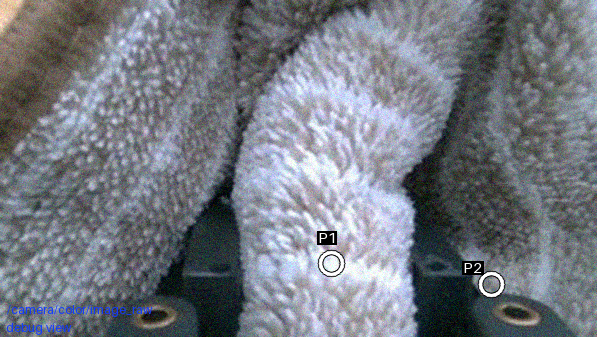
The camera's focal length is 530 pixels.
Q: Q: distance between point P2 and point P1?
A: 0.039 metres
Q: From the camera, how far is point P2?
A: 0.094 metres
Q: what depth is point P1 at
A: 0.070 metres
